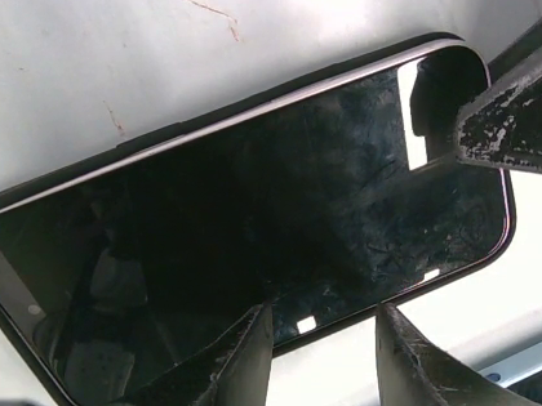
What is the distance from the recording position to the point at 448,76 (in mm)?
143

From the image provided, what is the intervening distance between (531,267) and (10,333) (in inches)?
6.67

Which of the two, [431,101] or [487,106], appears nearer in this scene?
[487,106]

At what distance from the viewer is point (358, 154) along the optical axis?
14.5 centimetres

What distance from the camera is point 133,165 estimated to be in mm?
136

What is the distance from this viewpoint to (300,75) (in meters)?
0.15

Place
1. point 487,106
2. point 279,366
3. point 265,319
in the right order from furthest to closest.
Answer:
point 279,366
point 265,319
point 487,106

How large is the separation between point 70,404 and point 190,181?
76mm

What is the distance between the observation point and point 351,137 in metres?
0.14

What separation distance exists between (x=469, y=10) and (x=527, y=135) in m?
0.06

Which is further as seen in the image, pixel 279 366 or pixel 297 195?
pixel 279 366

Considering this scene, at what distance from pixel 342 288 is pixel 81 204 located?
7.8 centimetres

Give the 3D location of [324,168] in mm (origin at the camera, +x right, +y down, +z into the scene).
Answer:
(16, -10, 146)

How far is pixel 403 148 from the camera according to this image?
146 millimetres

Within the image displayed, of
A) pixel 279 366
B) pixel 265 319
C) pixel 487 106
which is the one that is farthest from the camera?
pixel 279 366

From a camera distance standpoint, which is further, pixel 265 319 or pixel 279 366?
pixel 279 366

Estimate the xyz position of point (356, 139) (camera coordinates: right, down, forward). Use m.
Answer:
(0.025, -0.018, 0.144)

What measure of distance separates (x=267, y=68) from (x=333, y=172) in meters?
0.03

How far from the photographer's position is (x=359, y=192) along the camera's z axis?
149 millimetres

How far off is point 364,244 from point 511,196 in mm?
50

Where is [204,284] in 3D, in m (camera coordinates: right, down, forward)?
(-0.019, 0.024, 0.149)

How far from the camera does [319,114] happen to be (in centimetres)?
14.0

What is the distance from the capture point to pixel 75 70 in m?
0.14
